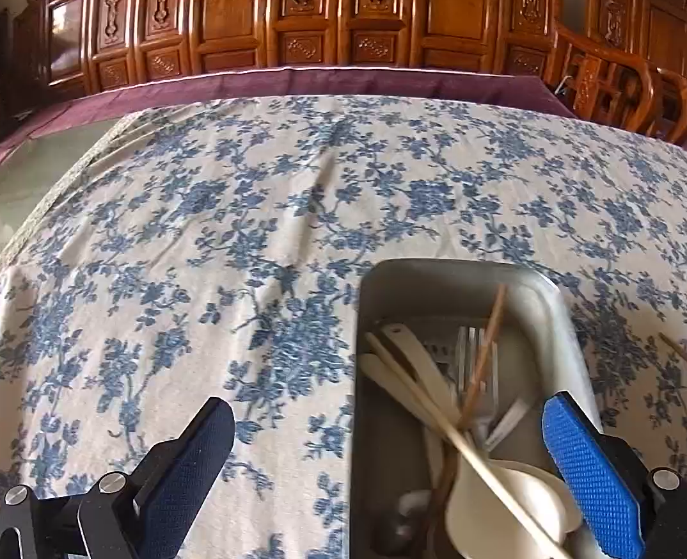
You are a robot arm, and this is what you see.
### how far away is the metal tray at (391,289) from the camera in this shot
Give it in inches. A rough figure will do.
9 inches.

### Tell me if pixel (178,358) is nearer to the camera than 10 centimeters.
No.

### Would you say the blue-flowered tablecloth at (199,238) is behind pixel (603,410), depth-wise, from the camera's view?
Yes.

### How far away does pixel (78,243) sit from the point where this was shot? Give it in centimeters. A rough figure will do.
34 centimeters.

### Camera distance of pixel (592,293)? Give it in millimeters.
279 millimeters.

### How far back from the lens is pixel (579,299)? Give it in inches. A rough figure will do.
11 inches.

